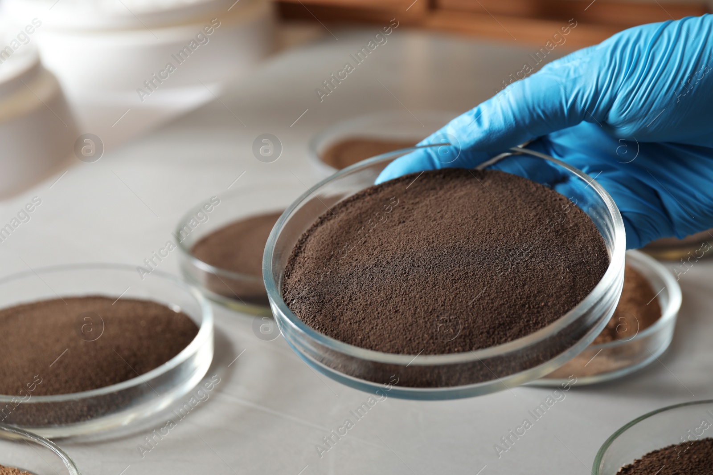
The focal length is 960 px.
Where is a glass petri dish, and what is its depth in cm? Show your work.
Position in the image: (454, 364)
Edges: (274, 310), (622, 282)
Apparent size = sqrt((622 - 274)^2 + (310 - 282)^2) = 349 px
Actual size: about 9.5 cm
Distance = focal length * actual size / apparent size = 960 * 9.5 / 349 = 26.1 cm
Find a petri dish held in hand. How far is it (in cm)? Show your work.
Position in the image: (408, 271)
Edges: (269, 294), (622, 257)
Apparent size = sqrt((622 - 269)^2 + (294 - 257)^2) = 355 px
Actual size: about 10.1 cm
Distance = focal length * actual size / apparent size = 960 * 10.1 / 355 = 27.3 cm
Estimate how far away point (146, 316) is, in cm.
37.7
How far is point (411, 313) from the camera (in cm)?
26.4
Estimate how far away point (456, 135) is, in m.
0.333
